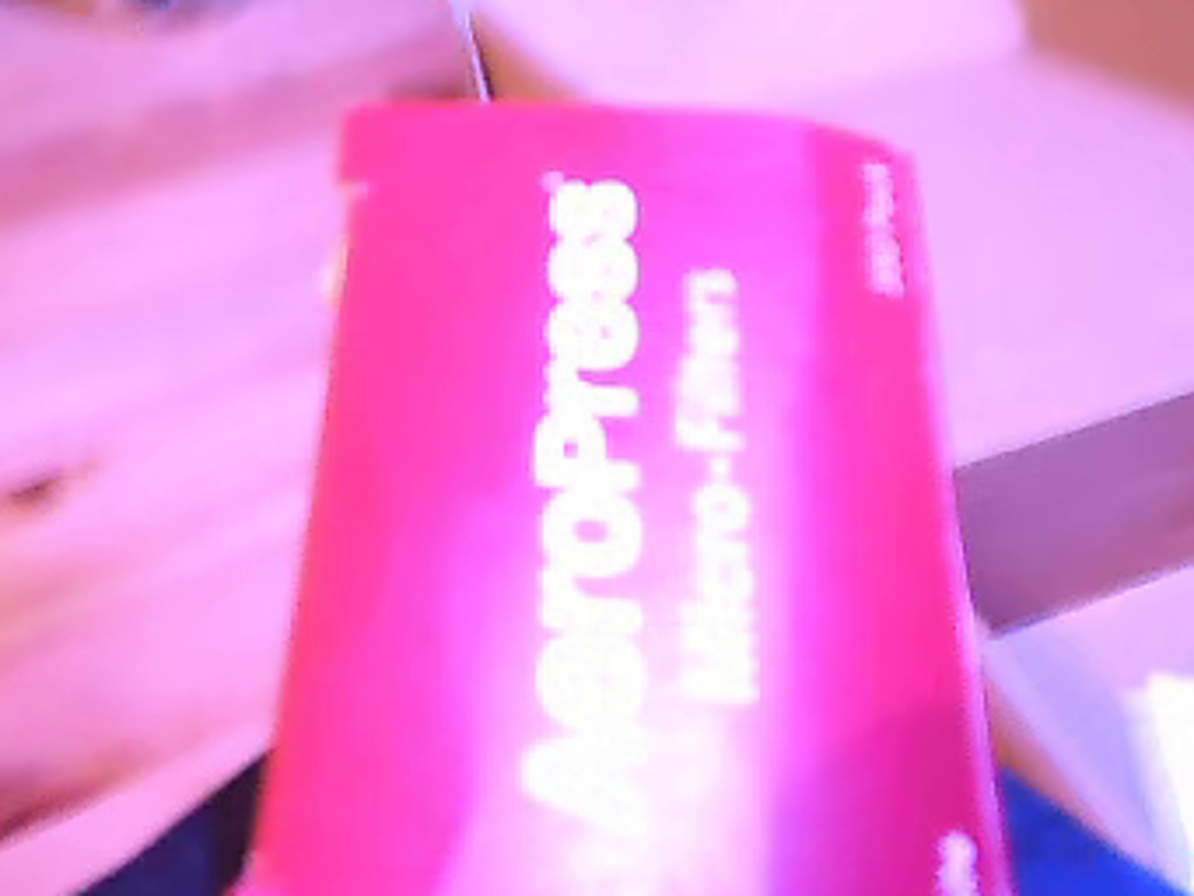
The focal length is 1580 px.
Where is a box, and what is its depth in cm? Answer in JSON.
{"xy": [625, 887], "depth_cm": 7.1}
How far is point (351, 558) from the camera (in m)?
0.080
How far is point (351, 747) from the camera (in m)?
0.075
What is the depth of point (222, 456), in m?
0.397
